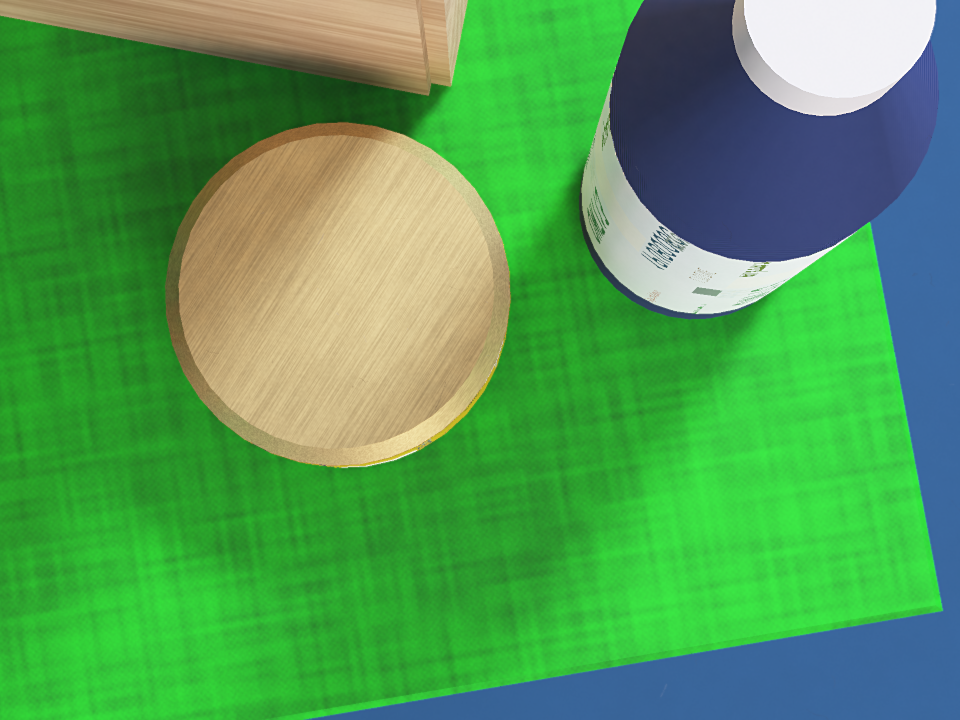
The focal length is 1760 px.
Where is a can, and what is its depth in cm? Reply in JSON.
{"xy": [338, 295], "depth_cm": 42.8}
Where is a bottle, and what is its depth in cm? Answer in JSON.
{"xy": [752, 142], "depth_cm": 30.4}
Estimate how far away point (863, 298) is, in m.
0.463
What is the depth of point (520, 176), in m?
0.465
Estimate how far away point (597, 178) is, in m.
0.395
